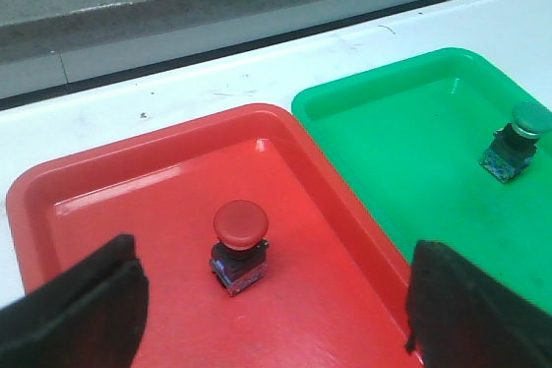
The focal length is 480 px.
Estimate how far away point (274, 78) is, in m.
0.566
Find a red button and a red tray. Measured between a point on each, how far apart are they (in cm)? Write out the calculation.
Red button: pixel (240, 222), depth ≈ 33.3 cm
Red tray: pixel (306, 344), depth ≈ 35.6 cm
Offset in the image plane ≈ 10.3 cm
Depth offset = 35.6 − 33.3 = 2.3 cm
Distance = √(offset in the image plane² + depth offset²) = √(10.3² + 2.3²) = 10.6 cm
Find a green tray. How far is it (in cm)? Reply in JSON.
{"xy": [404, 128], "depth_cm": 52.7}
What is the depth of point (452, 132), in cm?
53.0
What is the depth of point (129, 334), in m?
0.099
